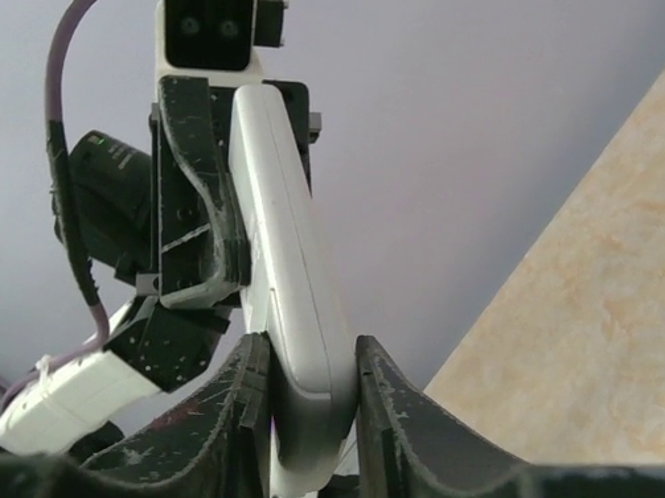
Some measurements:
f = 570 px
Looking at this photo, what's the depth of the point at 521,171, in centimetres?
77.5 centimetres
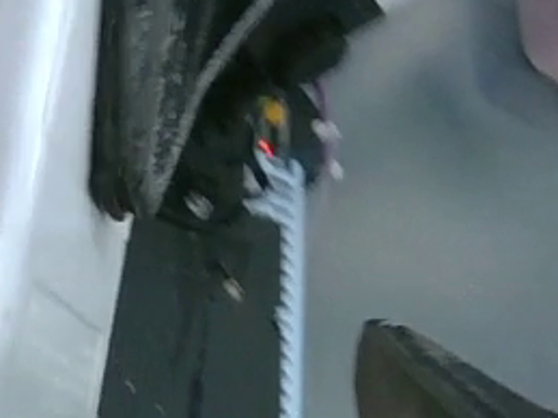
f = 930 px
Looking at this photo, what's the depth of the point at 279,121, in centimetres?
62.0 centimetres
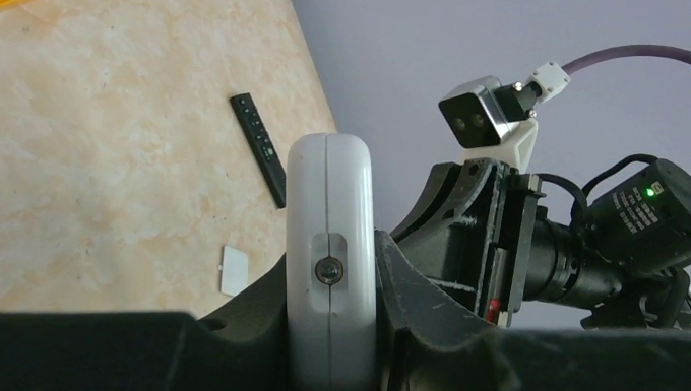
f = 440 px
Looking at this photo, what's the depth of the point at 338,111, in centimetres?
88.8 centimetres
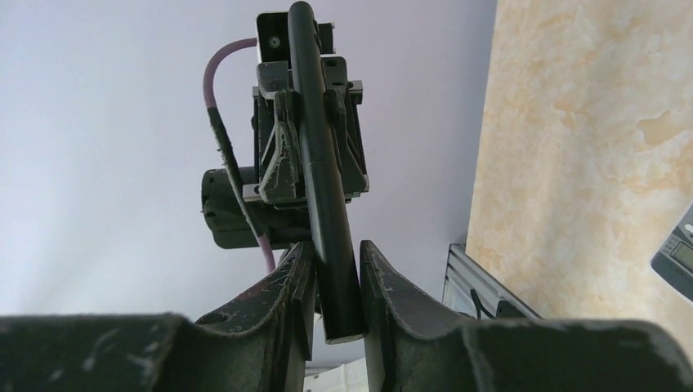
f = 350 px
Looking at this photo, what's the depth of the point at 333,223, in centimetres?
12.0 centimetres
